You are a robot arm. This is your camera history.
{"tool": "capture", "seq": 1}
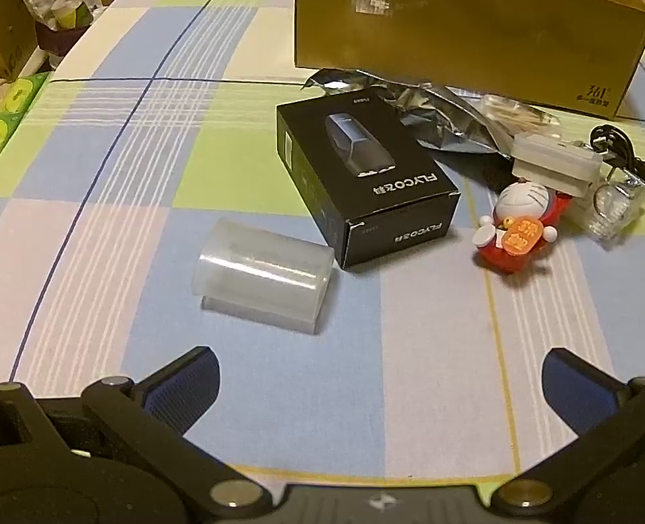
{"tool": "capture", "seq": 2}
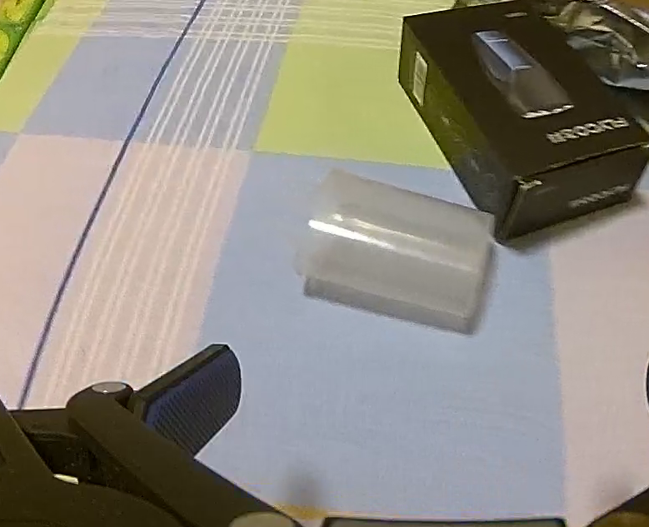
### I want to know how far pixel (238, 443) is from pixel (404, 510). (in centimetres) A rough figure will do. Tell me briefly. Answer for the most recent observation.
Close to 7 centimetres.

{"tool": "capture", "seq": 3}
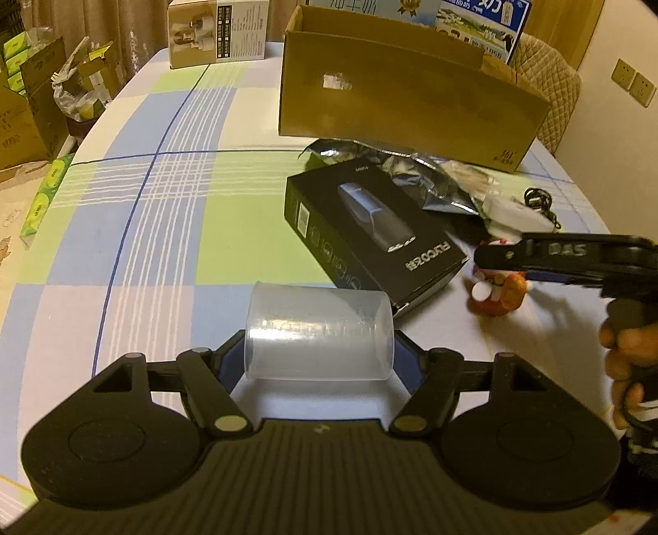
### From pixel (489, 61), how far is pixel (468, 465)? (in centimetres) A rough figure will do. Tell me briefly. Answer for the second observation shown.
I get 19 centimetres.

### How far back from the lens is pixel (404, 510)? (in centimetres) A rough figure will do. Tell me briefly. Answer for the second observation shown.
21 centimetres.

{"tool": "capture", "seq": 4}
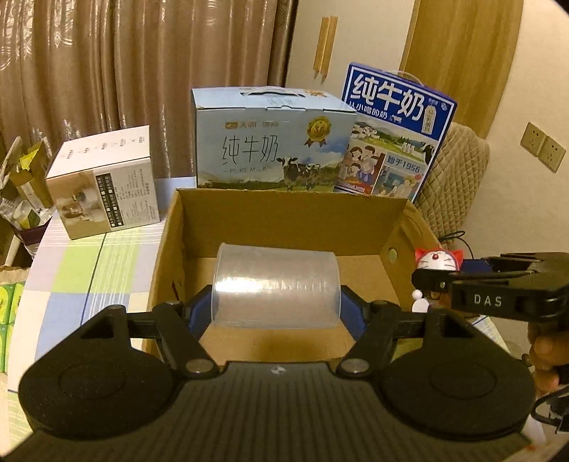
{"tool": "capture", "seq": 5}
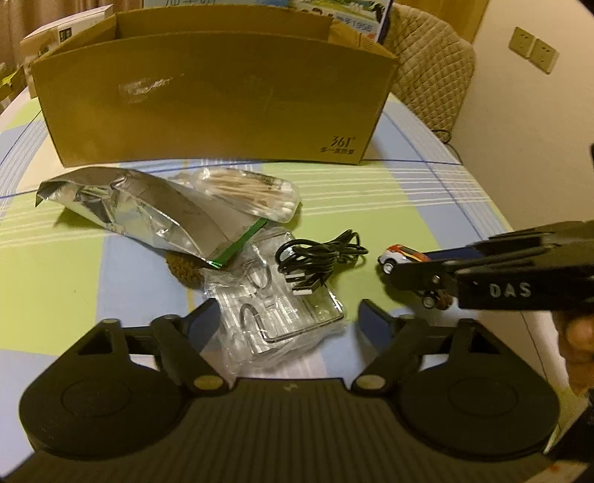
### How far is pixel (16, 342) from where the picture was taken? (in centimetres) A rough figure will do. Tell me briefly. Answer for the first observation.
26 centimetres or so.

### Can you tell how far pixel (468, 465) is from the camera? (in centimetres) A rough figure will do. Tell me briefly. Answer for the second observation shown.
The camera is 22 centimetres from pixel (468, 465).

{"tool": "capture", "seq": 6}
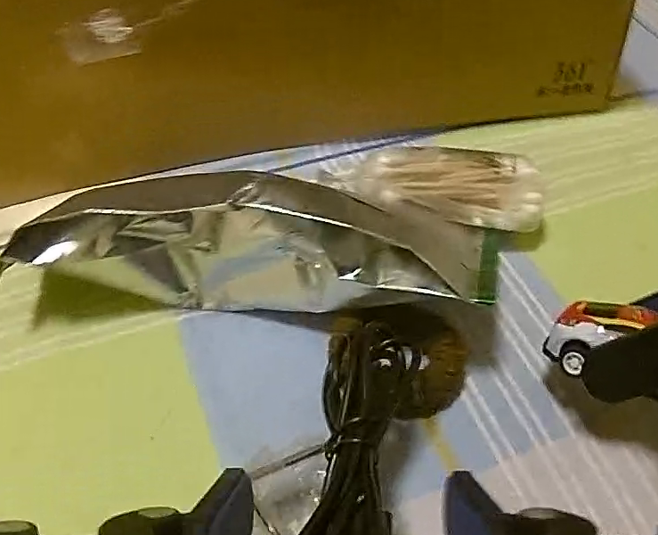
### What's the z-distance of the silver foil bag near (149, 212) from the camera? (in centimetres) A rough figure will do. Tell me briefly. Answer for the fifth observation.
It's about 15 centimetres away.

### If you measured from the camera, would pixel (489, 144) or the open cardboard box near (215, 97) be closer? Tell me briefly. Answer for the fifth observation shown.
Should be the open cardboard box near (215, 97).

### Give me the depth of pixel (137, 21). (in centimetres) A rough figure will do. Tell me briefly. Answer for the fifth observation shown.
About 26 centimetres.

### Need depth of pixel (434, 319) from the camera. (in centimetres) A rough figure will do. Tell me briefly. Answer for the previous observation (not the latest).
Around 19 centimetres.

